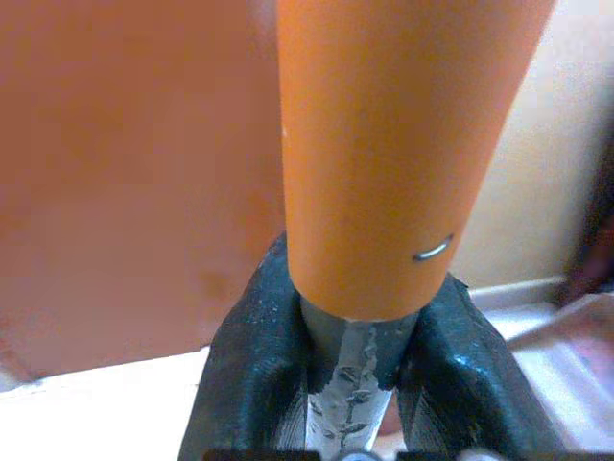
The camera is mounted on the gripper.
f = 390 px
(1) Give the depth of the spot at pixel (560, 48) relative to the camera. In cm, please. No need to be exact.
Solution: I'd estimate 60 centimeters.
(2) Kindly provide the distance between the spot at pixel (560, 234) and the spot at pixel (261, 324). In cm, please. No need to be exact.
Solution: They're about 97 centimeters apart.
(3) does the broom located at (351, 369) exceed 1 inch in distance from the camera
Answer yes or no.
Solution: Yes.
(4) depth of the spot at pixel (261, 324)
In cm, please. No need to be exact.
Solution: Close to 6 centimeters.
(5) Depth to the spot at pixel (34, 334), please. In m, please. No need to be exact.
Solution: It's about 0.81 meters away.
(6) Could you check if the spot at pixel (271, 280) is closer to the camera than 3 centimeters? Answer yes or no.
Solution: No.
